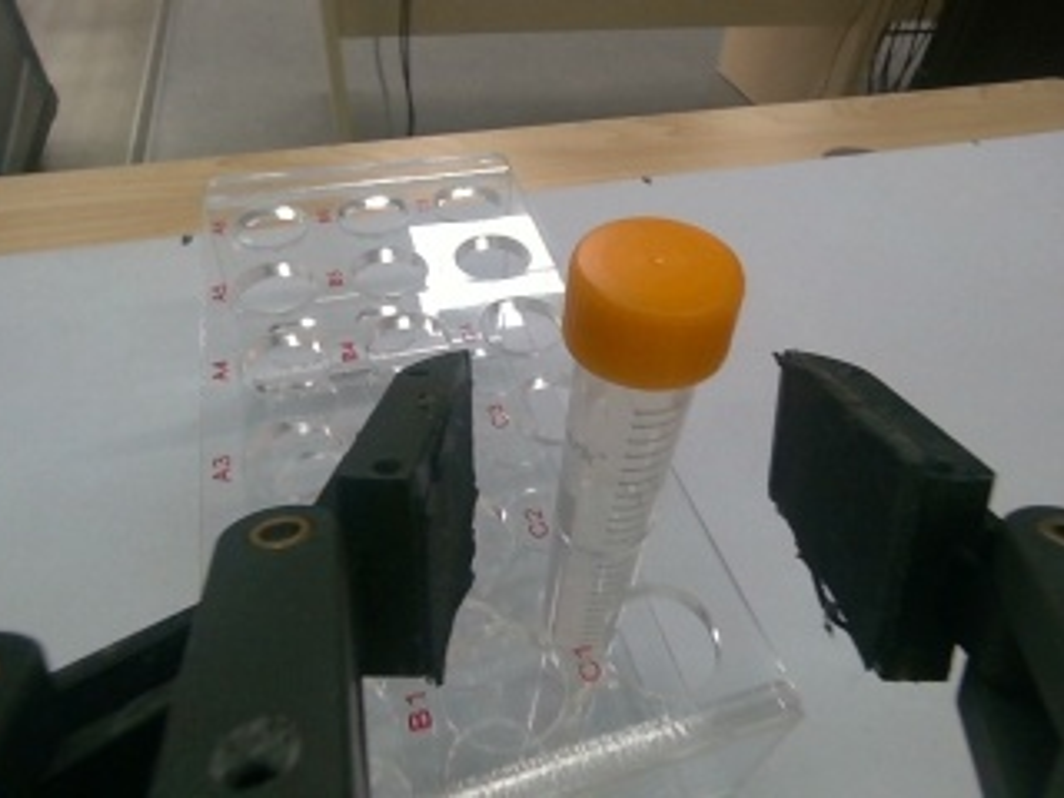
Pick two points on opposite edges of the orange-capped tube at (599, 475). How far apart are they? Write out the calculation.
Physical size: about 6.2 cm
Endpoints: (553, 639), (673, 220)
Apparent size = sqrt((673 - 553)^2 + (639 - 220)^2) = 436 px
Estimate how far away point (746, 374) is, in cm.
25.1
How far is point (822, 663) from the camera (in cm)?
17.9
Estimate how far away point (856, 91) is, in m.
1.640
